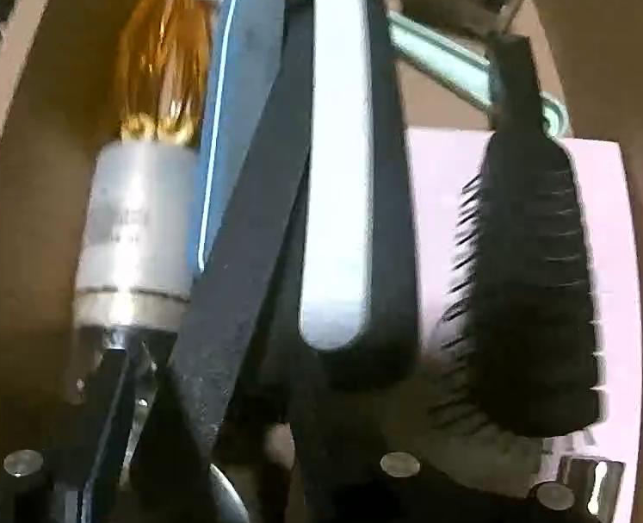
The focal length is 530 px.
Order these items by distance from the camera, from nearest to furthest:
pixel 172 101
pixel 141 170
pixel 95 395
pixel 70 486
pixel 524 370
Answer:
1. pixel 70 486
2. pixel 95 395
3. pixel 524 370
4. pixel 141 170
5. pixel 172 101

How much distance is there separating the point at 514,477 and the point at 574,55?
17.7cm

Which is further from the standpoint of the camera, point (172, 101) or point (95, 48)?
point (172, 101)

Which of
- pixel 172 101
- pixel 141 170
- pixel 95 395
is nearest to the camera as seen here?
pixel 95 395

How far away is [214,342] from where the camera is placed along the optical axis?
0.15 metres

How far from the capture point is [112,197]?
0.564 ft

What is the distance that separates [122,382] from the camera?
0.10m

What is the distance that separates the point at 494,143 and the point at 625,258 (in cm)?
6.2

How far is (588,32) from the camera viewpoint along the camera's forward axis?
193 millimetres

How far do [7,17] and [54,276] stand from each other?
0.20 meters

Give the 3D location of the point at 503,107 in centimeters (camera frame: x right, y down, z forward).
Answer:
(6.8, -5.4, 18.0)

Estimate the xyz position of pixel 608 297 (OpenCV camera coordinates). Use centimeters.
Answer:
(9.8, 1.3, 16.0)

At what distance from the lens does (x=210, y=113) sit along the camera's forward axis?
0.573 ft

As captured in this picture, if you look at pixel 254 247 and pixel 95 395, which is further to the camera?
pixel 254 247

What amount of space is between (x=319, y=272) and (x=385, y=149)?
45mm

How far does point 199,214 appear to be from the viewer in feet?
0.56

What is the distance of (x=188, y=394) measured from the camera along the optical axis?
140 mm

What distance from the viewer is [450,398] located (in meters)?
0.15

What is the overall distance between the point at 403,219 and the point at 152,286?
0.266 feet

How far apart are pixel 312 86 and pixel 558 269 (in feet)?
0.34

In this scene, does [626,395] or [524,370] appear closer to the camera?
[524,370]

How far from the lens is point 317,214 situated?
0.510ft

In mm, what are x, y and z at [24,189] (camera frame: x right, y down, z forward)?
(-93, -22, 147)
